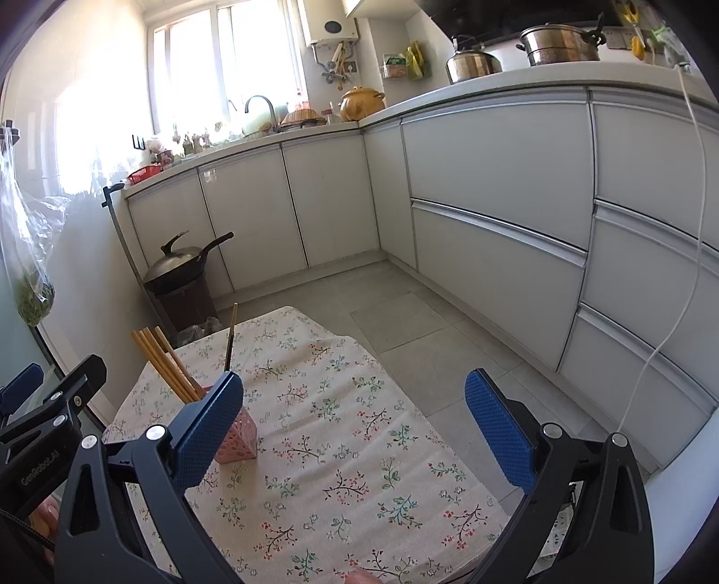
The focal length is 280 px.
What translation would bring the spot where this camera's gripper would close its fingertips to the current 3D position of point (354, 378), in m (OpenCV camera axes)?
(-0.002, 0.103, 0.334)

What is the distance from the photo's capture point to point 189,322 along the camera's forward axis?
104.7cm

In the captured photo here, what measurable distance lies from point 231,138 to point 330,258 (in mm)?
1090

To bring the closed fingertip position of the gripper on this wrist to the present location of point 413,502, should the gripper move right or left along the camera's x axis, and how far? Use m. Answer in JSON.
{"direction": "right", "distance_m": 0.068}

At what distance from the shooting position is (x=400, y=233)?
4.032 feet

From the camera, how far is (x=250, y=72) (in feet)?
4.38

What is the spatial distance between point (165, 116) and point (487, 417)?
2.23 meters

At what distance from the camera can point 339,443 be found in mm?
354

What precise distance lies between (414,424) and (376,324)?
2.314 ft

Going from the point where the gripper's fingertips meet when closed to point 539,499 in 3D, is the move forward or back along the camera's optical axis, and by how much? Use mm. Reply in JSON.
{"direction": "back", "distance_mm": 91}

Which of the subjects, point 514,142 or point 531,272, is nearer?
point 514,142

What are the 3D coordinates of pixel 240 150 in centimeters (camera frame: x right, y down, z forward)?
(-52.5, -66.9, 106.2)

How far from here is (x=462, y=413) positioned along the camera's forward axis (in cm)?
63.8

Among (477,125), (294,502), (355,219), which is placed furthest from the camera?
(355,219)

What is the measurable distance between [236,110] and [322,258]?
4.000 ft

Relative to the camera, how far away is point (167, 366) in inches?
12.68

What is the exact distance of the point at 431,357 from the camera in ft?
2.78

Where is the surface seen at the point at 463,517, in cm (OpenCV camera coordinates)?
(12.4, 25.1, 22.1)

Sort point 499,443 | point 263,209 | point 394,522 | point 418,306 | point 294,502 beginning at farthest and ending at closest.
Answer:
1. point 263,209
2. point 418,306
3. point 294,502
4. point 394,522
5. point 499,443

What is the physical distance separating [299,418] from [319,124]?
144.0 cm

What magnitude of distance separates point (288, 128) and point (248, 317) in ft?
3.39

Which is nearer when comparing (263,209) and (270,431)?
(270,431)

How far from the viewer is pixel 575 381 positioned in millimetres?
495

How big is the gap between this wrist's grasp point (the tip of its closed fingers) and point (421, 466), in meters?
0.26

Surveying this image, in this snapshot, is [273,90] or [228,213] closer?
[228,213]

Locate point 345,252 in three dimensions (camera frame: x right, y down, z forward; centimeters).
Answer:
(-5.2, -24.0, 147.3)

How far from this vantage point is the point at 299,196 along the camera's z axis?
49.55 inches
